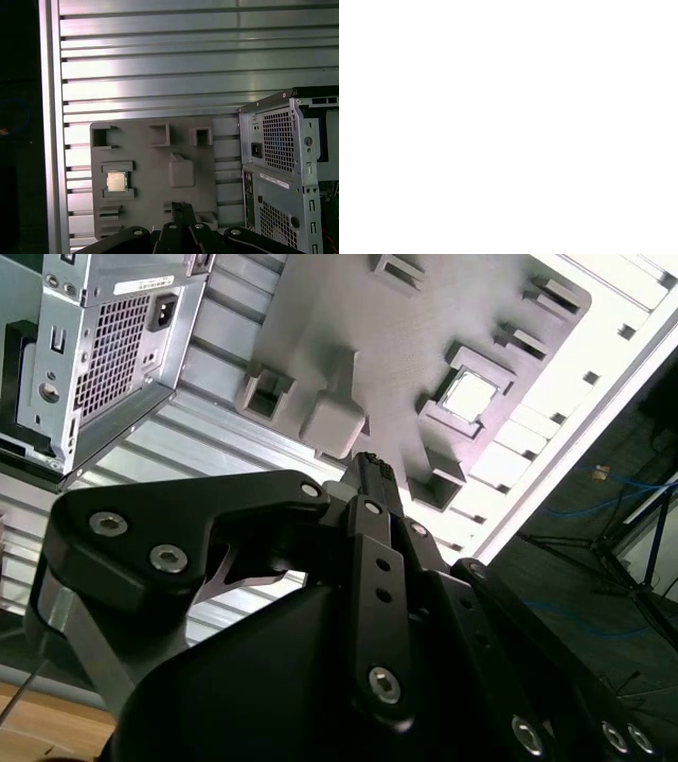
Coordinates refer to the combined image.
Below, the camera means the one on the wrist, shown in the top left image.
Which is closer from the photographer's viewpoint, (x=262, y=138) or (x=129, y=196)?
(x=262, y=138)

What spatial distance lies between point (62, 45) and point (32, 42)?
1090 mm

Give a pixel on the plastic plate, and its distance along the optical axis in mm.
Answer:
[149, 169], 373 mm

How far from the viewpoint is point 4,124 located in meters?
1.207

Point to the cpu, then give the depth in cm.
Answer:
(117, 181), 35.7 cm

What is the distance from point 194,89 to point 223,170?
158 millimetres

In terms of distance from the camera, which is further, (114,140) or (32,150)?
(32,150)

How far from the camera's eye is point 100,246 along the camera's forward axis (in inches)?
3.53

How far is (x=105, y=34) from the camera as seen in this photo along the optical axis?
0.388m

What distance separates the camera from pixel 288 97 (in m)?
0.224

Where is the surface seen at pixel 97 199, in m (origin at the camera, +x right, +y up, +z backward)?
(-0.127, -0.124, -0.367)

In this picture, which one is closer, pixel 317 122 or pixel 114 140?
pixel 317 122

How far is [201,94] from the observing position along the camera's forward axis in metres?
0.386

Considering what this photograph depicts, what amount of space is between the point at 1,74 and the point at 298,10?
147.0 cm

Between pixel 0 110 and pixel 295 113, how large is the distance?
4.921ft

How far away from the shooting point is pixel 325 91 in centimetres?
21.7

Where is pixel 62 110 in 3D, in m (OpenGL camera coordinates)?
(-0.196, 0.035, -0.380)

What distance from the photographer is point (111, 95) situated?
0.382 m

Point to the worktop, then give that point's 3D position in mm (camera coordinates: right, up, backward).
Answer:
[159, 79], at (-18, 92, -385)

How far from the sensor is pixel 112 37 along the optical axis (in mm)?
386
